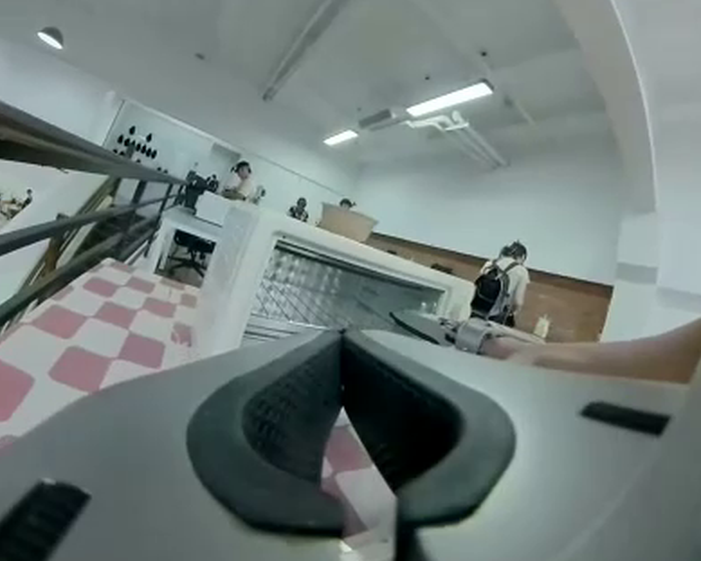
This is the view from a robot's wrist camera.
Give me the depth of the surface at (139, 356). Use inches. 14.2 inches
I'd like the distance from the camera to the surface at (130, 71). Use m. 3.248 metres
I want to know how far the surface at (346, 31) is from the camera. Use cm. 240.5 centimetres
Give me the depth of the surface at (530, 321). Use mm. 2946 millimetres
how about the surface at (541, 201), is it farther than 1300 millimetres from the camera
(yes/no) Yes
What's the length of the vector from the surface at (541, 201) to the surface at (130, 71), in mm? 7327 millimetres
